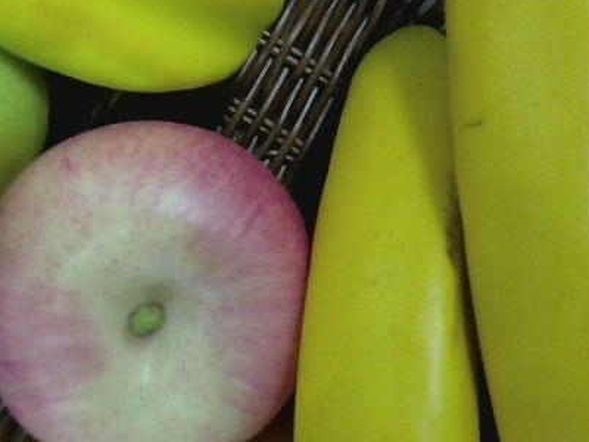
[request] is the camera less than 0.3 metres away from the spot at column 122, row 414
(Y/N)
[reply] Y
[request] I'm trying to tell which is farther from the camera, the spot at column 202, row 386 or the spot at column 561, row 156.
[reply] the spot at column 202, row 386
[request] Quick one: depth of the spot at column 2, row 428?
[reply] 0.207 metres
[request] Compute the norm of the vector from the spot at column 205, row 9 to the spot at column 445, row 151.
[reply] 0.066 metres
